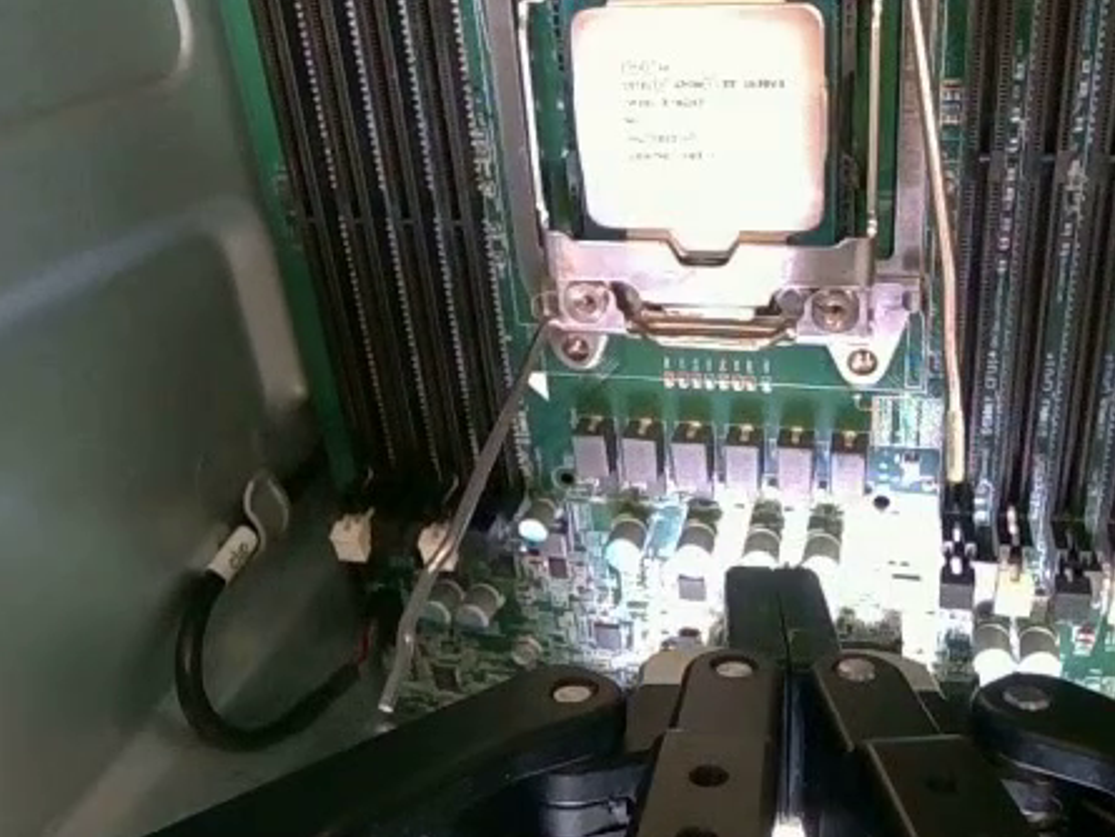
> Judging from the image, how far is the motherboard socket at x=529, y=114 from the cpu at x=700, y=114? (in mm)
31
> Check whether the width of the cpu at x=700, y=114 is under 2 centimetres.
Nope
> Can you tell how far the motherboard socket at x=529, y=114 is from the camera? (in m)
0.174
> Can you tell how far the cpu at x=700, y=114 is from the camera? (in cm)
16.6
